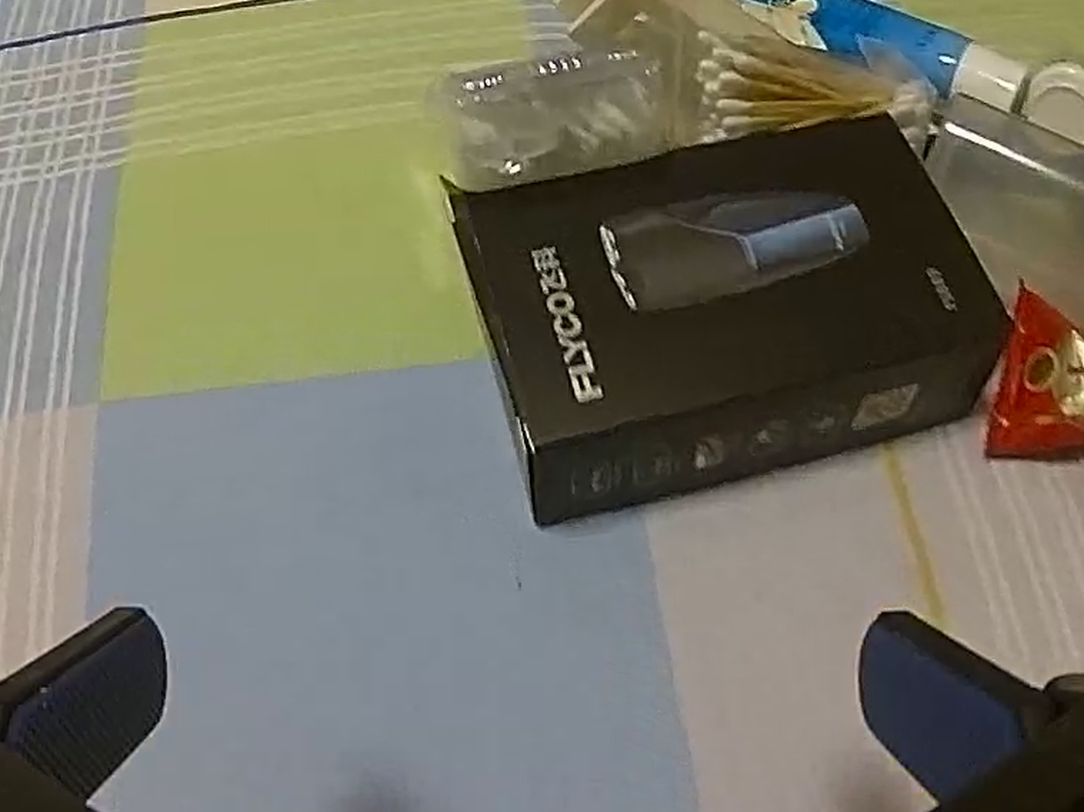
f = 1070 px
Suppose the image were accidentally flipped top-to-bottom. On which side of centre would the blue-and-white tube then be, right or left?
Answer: right
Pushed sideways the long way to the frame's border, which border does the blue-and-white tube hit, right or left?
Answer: left
